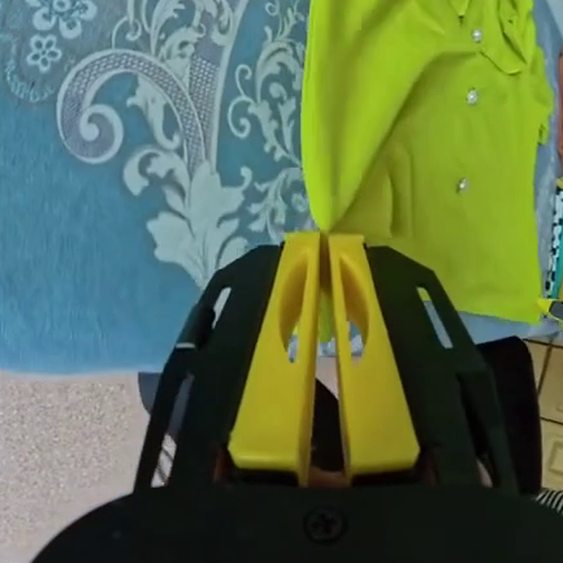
- the point at (79, 451) vs the point at (233, 229), which is further away
Reply in plain English.
- The point at (79, 451) is the farther one.
- What's farther from the viewpoint: the point at (558, 282) or the point at (24, 198)? Reply in plain English.
- The point at (558, 282), by depth.
- Of the point at (14, 317) and the point at (74, 481), which is a longer way from the camera? Reply in plain English.
- It would be the point at (74, 481).
- what depth is the point at (121, 117) at
Reply in plain English.
- I'd estimate 19.8 centimeters.
- Straight-line distance, the point at (79, 451) to the point at (74, 481)? Reply in plain English.
- Estimated: 9.7 centimeters.
